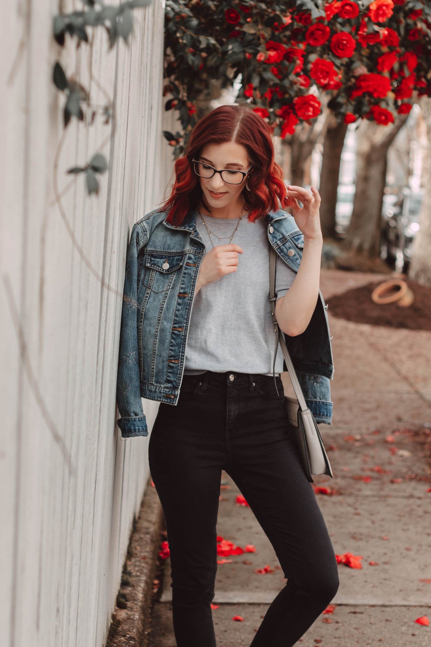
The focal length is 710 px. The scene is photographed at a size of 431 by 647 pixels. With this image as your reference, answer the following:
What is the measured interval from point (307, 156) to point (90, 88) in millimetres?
17935

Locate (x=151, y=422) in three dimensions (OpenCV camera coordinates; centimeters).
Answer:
(-38, 58, 417)

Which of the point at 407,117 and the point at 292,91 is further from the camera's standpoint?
the point at 407,117

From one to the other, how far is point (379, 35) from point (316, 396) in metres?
2.11

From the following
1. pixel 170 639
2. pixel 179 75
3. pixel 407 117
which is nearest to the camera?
pixel 170 639

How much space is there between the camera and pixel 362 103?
4.07 metres

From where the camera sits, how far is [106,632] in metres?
2.62

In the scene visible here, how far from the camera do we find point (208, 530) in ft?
7.22

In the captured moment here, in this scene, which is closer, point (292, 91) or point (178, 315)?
point (178, 315)

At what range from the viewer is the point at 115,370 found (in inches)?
86.5

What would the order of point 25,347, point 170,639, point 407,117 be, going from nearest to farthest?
point 25,347 → point 170,639 → point 407,117

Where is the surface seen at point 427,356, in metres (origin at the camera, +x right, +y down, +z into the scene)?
(2.49, 0.39, 8.34)

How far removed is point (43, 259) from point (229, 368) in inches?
40.6

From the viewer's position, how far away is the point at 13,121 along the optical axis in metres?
1.02

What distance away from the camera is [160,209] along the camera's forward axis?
2.31m

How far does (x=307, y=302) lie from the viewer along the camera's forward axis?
2.15 m

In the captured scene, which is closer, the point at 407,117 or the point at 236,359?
the point at 236,359

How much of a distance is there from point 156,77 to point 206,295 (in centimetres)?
139

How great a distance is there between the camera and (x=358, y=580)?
3447mm

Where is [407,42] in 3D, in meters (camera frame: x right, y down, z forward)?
(1.09, -1.59, 4.01)

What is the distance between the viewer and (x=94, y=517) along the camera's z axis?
2033 mm

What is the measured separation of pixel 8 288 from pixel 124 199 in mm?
1233

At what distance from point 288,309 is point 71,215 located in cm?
95
